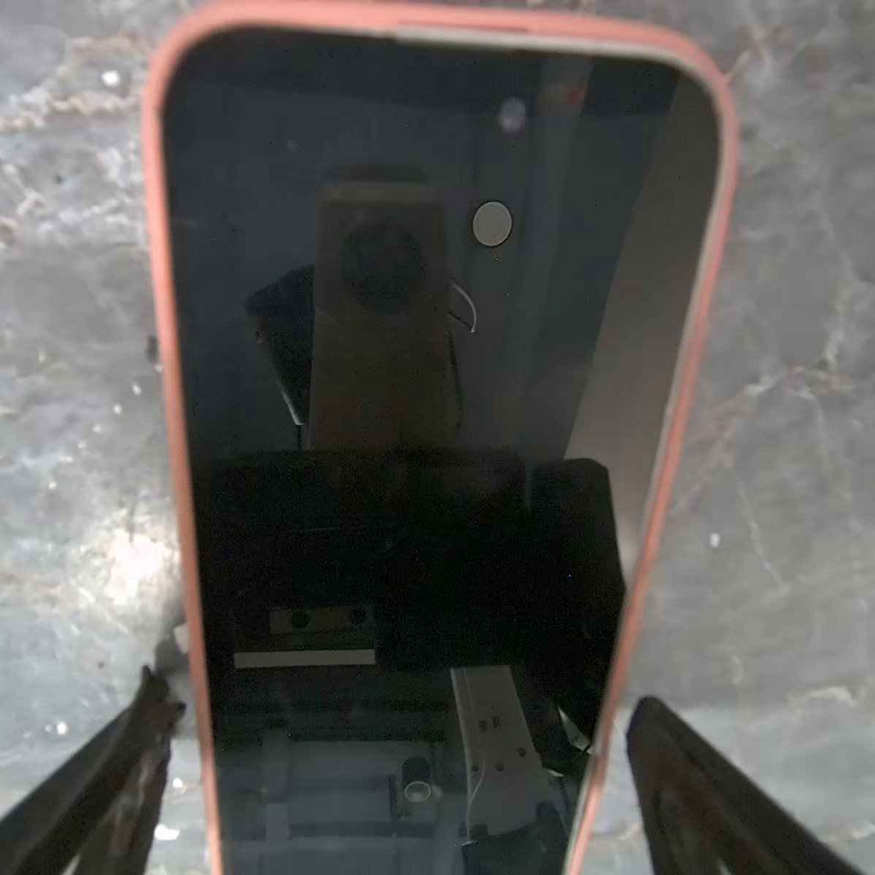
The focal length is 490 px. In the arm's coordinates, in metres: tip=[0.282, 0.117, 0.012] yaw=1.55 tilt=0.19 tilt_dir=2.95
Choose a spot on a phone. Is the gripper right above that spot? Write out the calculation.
Phone: at (415, 341)
Where the gripper would land: (396, 707)
Gap right in the picture ≈ 0.003 m
Gap up in the picture ≈ 0.066 m
Picture right, in the arm's axes = (cos(yaw), sin(yaw)) = (cos(1.55), sin(1.55)) = (0.021, 1.000)
Picture up, in the arm's axes = (-sin(yaw), cos(yaw)) = (-1.000, 0.021)
Move = gap right * picture right + gap up * picture up = 0.003 * (0.021, 1.000) + 0.066 * (-1.000, 0.021) = (-0.066, 0.004) m
Target = tip + move = (0.282, 0.117) + (-0.066, 0.004) = (0.216, 0.121) m
Distance to move = sqrt((-0.066)^2 + 0.004^2) = 0.066 m
Lined up (within 0.02 m)? 0.066 >= 0.02, so no
